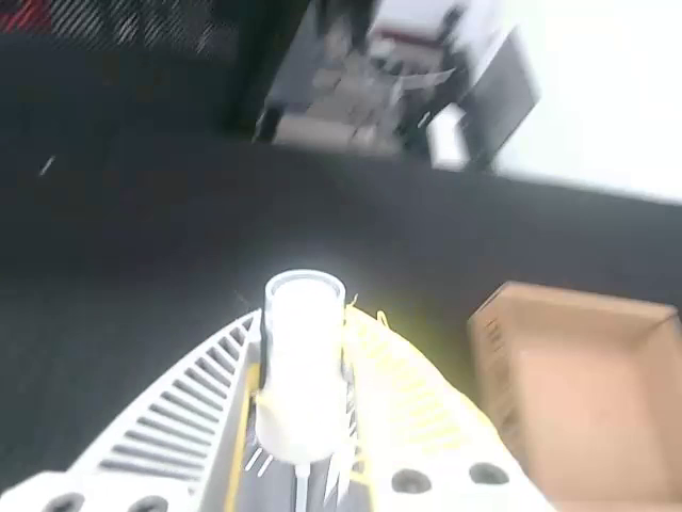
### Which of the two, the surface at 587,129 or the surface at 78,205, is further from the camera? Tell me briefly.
Farther: the surface at 587,129

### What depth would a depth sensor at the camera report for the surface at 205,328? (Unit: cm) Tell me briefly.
The surface at 205,328 sits about 37.7 centimetres away.

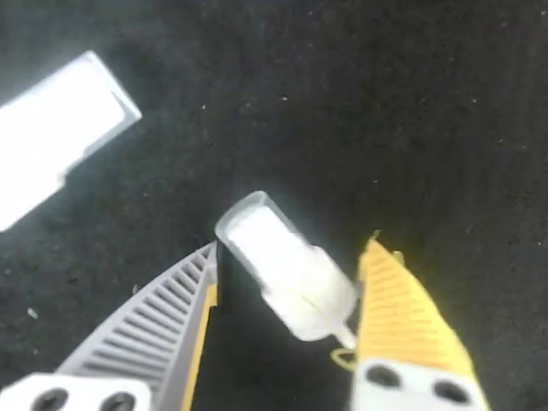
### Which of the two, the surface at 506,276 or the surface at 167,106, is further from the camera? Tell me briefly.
Farther: the surface at 506,276

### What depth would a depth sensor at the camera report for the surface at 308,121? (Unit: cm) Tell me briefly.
The surface at 308,121 sits about 12.1 centimetres away.

